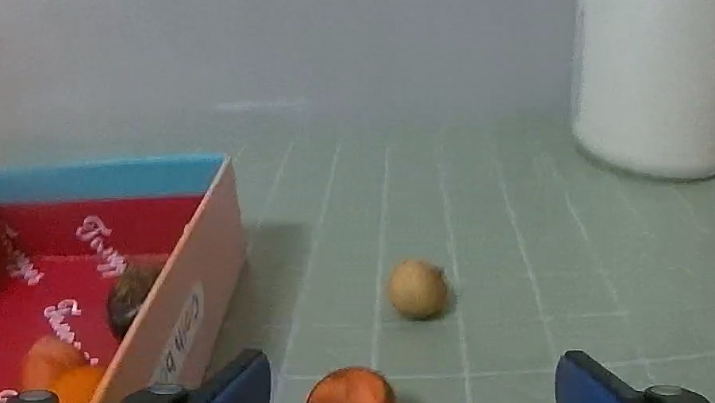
> If a marble started at the box at pixel x=19, y=258 and rolled straight toward the left edge of the photo, would it cross the photo's centre line?
No.
> Placing a thin print of this photo face up on a lightbox and looking down, which side would the box at pixel x=19, y=258 appear on: left or right?
Left.
